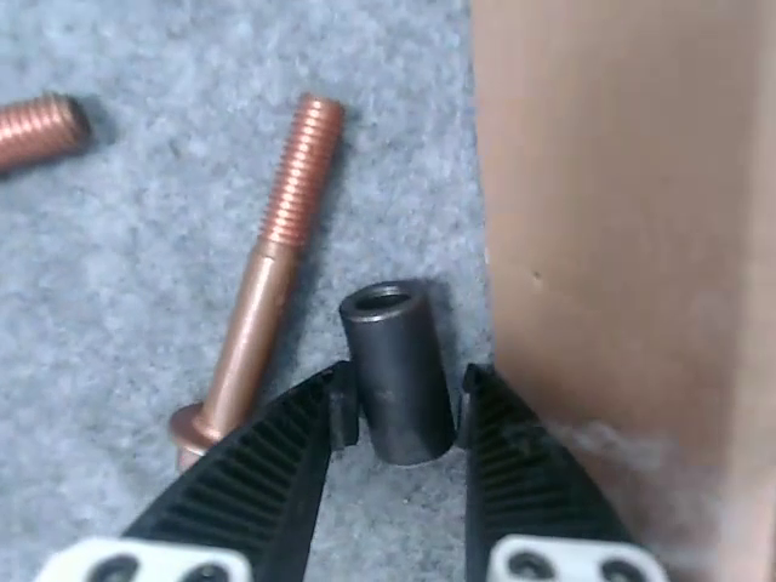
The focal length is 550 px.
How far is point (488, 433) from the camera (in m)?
0.097
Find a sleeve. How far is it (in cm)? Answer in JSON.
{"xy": [391, 346], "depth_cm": 9.7}
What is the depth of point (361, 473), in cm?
12.0
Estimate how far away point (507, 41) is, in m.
0.081
